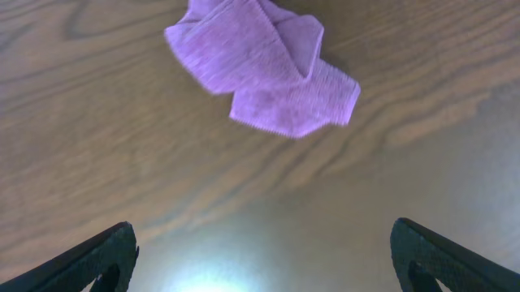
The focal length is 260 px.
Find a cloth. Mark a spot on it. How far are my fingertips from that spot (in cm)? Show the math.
Where the fingertips would meet: pixel (257, 241), depth ~ 9.5 cm
Cloth: pixel (246, 45), depth ~ 23.3 cm
Forward = object depth - fingertip depth = 23.3 - 9.5 = 13.8 cm
Right of the fingertips ~ -1.0 cm
Down from the fingertips ~ -12.3 cm
Total distance = sqrt(forward**2 + right**2 + down**2) = sqrt(13.8**2 + (-1.0)**2 + (-12.3)**2) = 18.5 cm
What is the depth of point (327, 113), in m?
0.25
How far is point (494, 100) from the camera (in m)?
0.26
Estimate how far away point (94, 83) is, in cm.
28.9
